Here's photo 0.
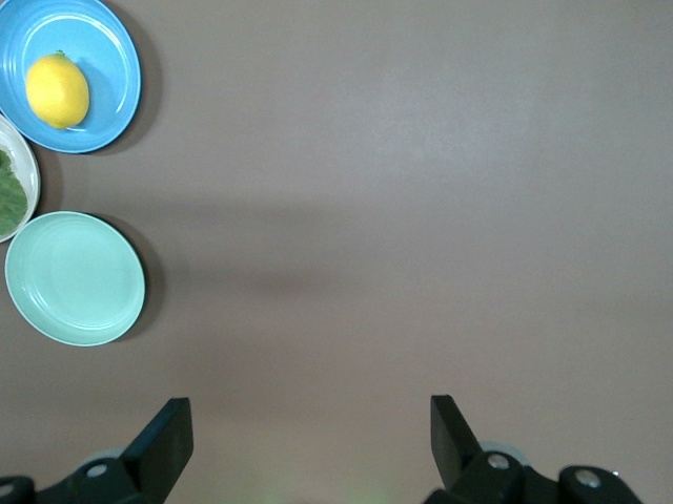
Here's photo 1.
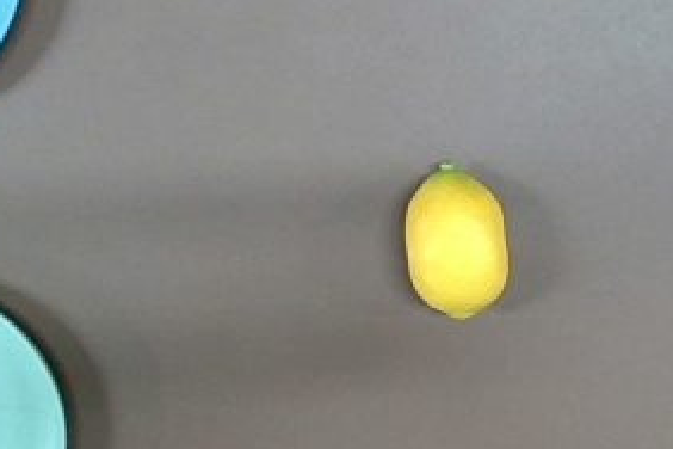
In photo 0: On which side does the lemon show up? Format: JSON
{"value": "left"}
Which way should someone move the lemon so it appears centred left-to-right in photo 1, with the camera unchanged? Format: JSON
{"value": "left"}
